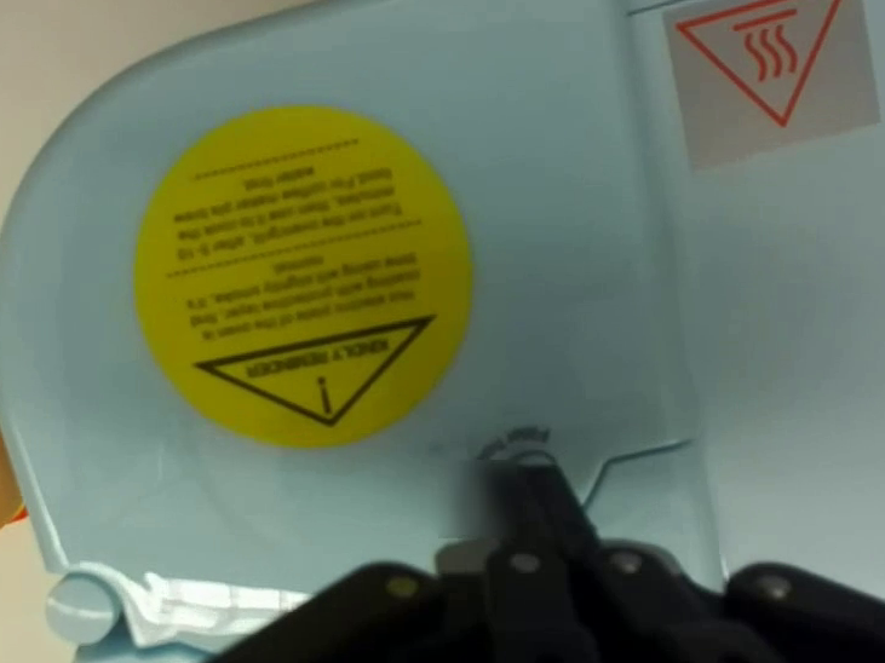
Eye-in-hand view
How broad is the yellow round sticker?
About 2.5 inches

